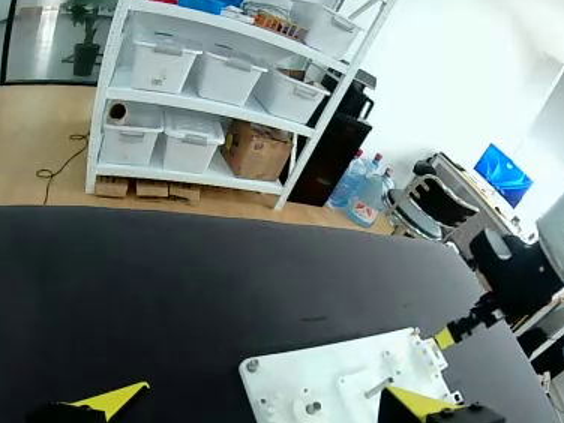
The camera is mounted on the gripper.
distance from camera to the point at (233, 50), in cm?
About 154 centimeters from the camera.

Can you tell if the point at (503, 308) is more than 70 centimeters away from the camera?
No.

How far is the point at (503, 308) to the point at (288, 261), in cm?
That's roughly 29 centimeters.

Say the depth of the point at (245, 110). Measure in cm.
Somewhere near 141 centimeters.

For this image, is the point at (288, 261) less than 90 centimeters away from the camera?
Yes.

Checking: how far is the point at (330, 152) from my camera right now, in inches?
It's 72 inches away.

